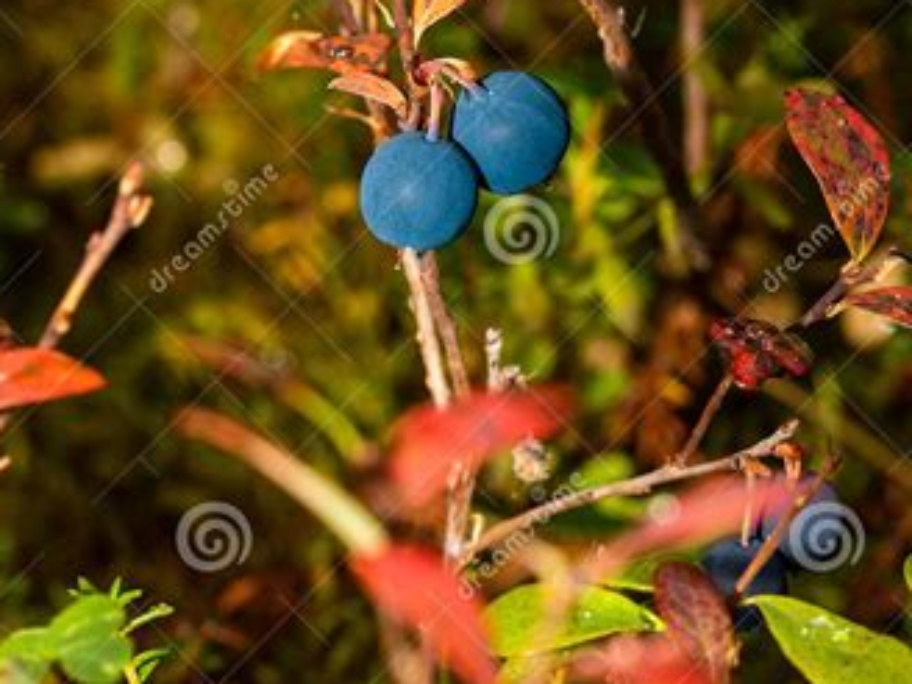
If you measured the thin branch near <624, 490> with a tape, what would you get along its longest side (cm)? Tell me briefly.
Somewhere around 2.9cm.
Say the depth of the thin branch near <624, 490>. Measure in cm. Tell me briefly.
Estimated at 23.4cm.
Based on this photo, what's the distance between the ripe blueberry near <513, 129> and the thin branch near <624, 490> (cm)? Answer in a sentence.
The distance is about 3.1cm.
